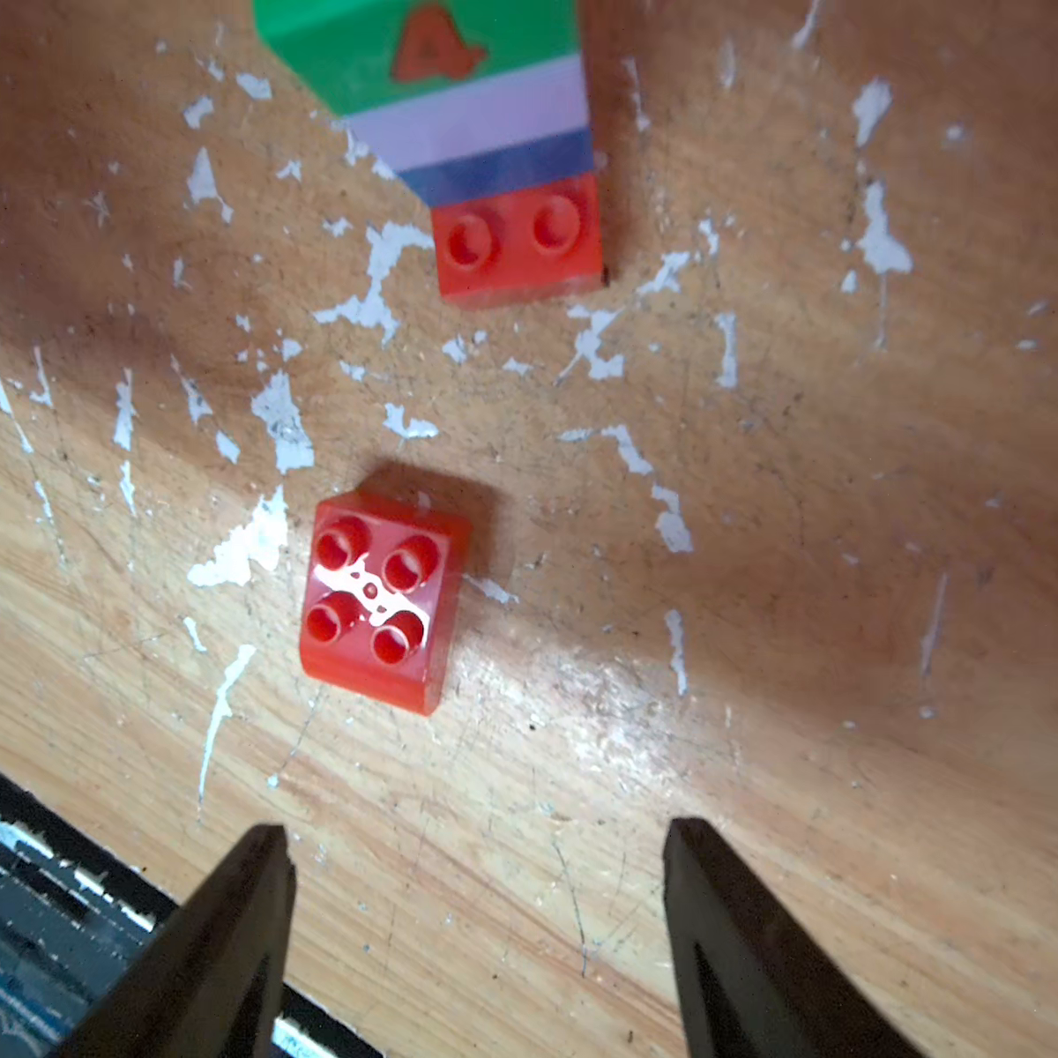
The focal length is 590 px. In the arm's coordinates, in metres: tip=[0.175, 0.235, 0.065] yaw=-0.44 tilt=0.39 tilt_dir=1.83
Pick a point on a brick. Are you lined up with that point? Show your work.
Brick: at (380, 599)
Where the gripper would land: (537, 699)
Gap right in the picture ≈ -0.032 m
Gap up in the picture ≈ 0.028 m
Picture right, in the arm's axes = (cos(yaw), sin(yaw)) = (cos(-0.44), sin(-0.44)) = (0.905, -0.426)
Picture up, in the arm's axes = (-sin(yaw), cos(yaw)) = (0.426, 0.905)
Move = gap right · picture right + gap up · picture up = -0.032 · (0.905, -0.426) + 0.028 · (0.426, 0.905) = (-0.017, 0.039) m
Target = tip + move = (0.175, 0.235) + (-0.017, 0.039) = (0.158, 0.274) m
Length of the move = √((-0.017)² + 0.039²) = 0.043 m
Lined up (within 0.02 m)? 0.043 ≥ 0.02, so no
